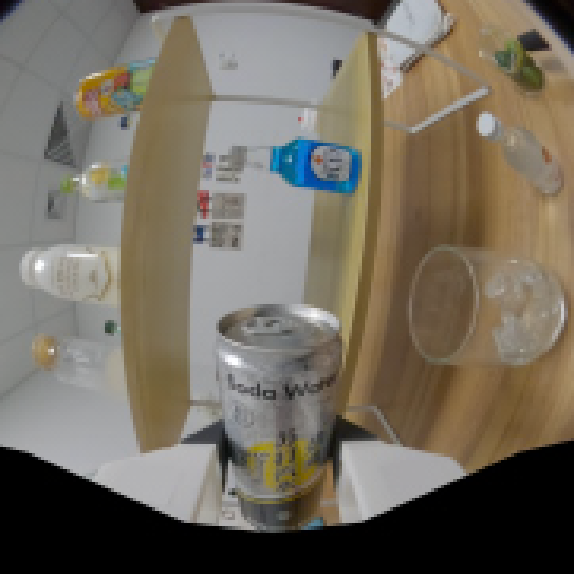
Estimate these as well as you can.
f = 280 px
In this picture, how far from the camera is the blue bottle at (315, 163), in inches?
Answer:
7.3 in
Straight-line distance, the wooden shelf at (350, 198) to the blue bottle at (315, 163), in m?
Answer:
0.046 m
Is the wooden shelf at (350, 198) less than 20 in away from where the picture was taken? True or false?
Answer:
true
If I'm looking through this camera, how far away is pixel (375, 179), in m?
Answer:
0.177 m
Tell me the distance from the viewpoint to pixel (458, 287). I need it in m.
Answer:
0.155 m
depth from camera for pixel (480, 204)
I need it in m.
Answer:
0.236 m
